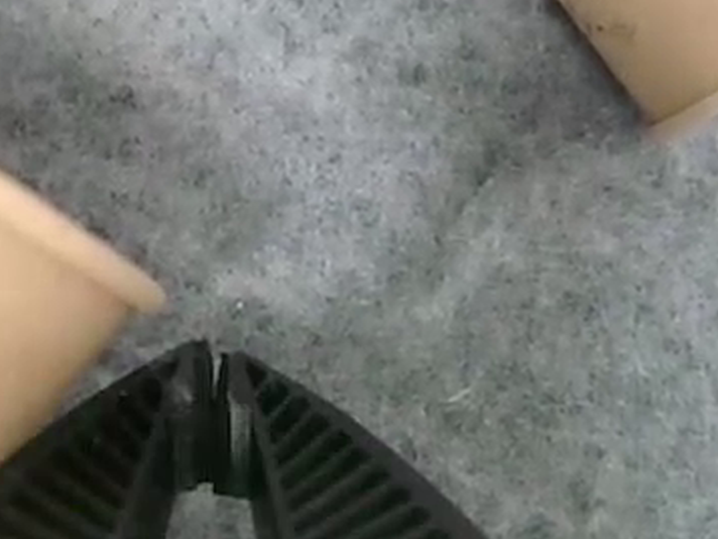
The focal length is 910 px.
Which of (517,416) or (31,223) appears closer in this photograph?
(31,223)

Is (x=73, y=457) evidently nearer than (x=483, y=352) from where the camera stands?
Yes

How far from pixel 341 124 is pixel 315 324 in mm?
34

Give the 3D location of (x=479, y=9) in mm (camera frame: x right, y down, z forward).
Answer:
(21, -47, 165)

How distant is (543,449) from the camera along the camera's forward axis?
159 millimetres

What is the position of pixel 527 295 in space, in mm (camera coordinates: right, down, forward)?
(28, 4, 161)

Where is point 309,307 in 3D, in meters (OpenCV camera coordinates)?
(-0.008, 0.006, 0.149)

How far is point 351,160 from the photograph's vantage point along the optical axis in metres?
0.154

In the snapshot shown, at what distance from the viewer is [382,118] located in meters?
0.157

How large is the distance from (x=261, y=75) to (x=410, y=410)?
6.0 cm

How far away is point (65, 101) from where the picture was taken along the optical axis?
140 mm

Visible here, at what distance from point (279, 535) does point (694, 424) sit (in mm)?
98

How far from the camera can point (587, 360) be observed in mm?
164

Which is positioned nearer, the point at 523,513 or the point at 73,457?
the point at 73,457

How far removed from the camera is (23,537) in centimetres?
8.7

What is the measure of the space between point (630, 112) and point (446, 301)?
0.168 ft

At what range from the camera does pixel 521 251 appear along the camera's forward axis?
0.162m

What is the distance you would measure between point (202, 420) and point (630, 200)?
9.1 cm

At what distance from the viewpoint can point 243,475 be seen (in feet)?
0.383

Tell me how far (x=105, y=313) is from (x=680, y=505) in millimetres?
113

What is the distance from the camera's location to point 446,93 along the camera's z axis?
6.36 inches
